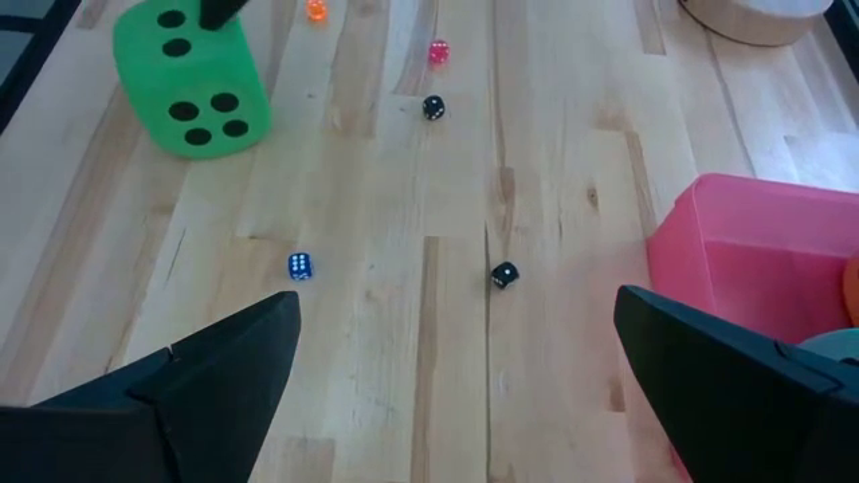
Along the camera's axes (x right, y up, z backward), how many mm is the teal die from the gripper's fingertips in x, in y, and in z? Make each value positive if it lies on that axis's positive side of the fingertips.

[-154, 116, -154]

